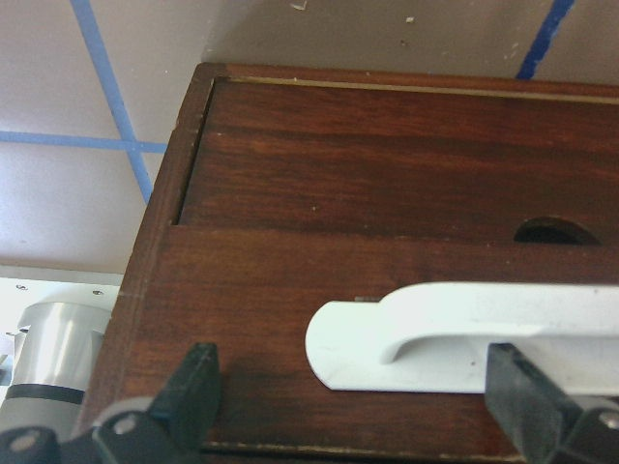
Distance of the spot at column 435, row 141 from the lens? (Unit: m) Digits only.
0.223

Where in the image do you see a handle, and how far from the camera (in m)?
column 456, row 333, 0.133 m

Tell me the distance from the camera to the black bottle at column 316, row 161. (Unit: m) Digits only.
Black bottle not visible

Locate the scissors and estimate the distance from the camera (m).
Not in the image

